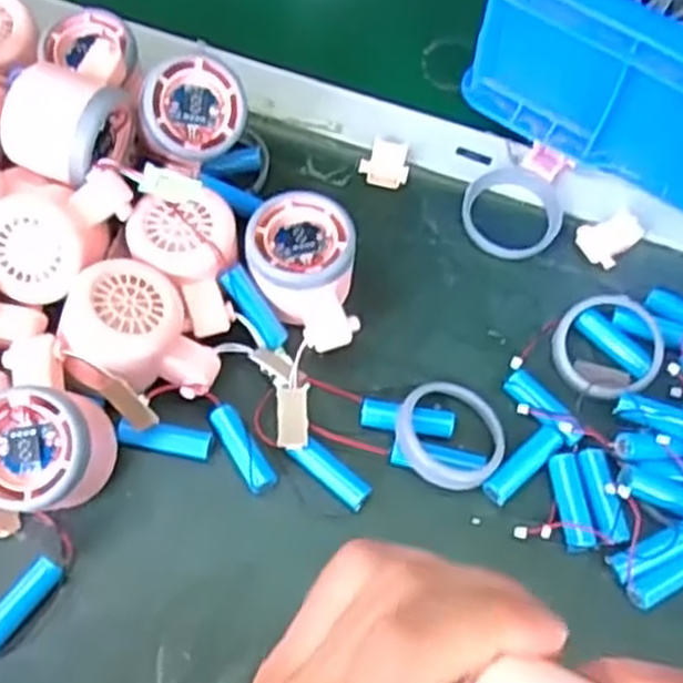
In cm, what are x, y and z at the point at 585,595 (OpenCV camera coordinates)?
(12.4, 12.9, 44.0)

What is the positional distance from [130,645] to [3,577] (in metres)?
0.074

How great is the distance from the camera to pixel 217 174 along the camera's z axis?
0.520 meters

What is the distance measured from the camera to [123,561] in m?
0.427

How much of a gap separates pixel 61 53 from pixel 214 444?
25.1 centimetres

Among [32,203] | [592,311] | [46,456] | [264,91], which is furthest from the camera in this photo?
[264,91]

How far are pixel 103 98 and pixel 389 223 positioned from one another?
0.183m

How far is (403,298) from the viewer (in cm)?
50.8

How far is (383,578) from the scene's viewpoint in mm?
231

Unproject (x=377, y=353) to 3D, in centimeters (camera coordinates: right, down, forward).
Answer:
(2.0, 0.7, 48.8)

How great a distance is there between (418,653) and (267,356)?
0.274 metres

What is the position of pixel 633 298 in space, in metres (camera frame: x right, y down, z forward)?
(0.168, -0.025, 0.502)

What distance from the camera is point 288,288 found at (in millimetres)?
459

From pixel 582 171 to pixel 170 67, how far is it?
10.30 inches

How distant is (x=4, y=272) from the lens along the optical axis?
1.457ft

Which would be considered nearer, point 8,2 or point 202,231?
point 202,231

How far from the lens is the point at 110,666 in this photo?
1.322 ft

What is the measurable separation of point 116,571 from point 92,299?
0.443 feet

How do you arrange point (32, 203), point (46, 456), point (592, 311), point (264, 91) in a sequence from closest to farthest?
point (46, 456), point (32, 203), point (592, 311), point (264, 91)

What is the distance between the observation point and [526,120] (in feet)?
1.783

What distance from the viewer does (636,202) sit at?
1.767 ft

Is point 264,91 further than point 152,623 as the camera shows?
Yes

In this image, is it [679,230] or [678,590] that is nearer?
[678,590]
